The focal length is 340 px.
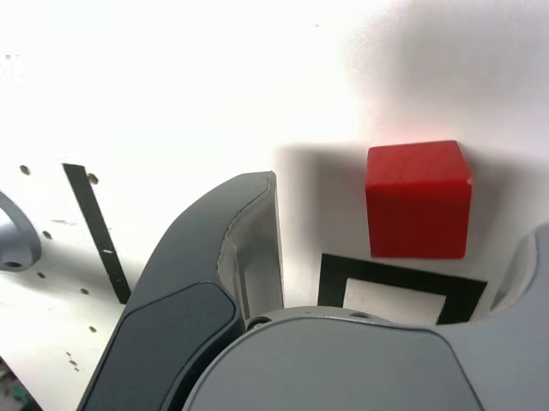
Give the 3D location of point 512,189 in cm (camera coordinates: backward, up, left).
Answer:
(-16.0, 0.8, -11.6)

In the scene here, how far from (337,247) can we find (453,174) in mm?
96

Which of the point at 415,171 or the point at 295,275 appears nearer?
the point at 415,171

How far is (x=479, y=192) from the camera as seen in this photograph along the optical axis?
16.6 cm

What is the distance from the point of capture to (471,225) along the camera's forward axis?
0.18 m

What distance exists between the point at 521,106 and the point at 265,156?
4.75 inches

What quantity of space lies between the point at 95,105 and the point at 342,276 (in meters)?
0.19

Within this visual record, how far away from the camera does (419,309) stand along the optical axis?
8.60 inches

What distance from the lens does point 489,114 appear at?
0.479 ft

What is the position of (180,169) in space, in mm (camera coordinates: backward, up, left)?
(-212, 23, 58)

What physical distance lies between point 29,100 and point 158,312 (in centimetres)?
22.0

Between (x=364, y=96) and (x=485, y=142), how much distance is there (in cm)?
5.9

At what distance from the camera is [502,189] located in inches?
6.37

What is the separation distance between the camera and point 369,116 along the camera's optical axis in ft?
0.53

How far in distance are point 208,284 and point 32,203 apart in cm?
27.5

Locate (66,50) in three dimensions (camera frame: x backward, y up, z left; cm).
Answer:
(-18.9, 8.9, 11.7)

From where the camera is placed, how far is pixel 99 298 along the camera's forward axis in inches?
12.91

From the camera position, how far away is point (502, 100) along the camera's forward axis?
0.465ft

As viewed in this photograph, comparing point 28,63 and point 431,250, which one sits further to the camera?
point 28,63

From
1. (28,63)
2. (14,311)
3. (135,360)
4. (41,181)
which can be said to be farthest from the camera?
(14,311)

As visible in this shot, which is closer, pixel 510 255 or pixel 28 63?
pixel 510 255

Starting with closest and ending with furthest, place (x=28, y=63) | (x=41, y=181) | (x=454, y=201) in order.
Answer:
(x=454, y=201) → (x=28, y=63) → (x=41, y=181)

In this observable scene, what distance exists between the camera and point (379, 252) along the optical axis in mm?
147
